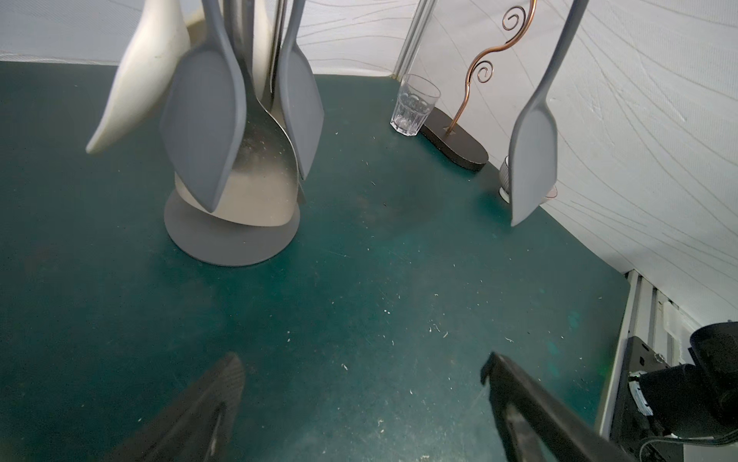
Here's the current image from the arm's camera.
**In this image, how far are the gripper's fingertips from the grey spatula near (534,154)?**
Around 22.1 cm

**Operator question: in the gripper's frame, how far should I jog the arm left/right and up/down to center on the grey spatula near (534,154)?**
Right by 14.7 cm, up by 3.6 cm

